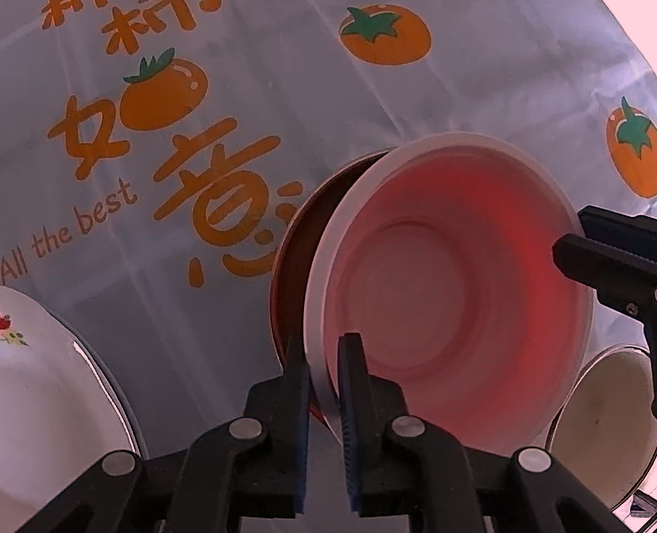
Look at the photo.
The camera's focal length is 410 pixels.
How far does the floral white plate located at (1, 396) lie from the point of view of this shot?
Approx. 0.167 metres.

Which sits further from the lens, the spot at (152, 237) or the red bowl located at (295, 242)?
The spot at (152, 237).

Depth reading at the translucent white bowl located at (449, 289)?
Approx. 0.174 metres.

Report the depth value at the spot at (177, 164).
Approx. 0.211 metres.

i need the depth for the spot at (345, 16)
Approx. 0.235 metres.

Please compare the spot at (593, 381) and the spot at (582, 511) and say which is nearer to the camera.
The spot at (582, 511).

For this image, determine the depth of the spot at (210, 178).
Approx. 0.212 metres.

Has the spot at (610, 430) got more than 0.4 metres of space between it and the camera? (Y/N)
N.

